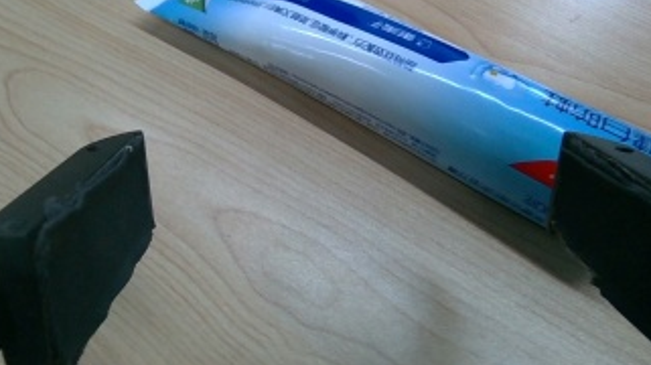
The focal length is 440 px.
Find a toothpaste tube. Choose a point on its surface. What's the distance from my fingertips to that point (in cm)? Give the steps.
Where the fingertips would meet: at (344, 149), depth: about 11.2 cm
Toothpaste tube: at (475, 118), depth: about 12.8 cm
Ahead = object depth - fingertip depth = 12.8 - 11.2 = 1.6 cm
Right of the fingertips: about 4.0 cm
Down from the fingertips: about -0.8 cm
Straight-line distance = sqrt(ahead^2 + right^2 + down^2) = sqrt(1.6^2 + 4.0^2 + (-0.8)^2) = 4.4 cm
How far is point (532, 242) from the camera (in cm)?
13.9
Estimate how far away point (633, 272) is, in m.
0.071
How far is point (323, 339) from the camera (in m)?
0.120
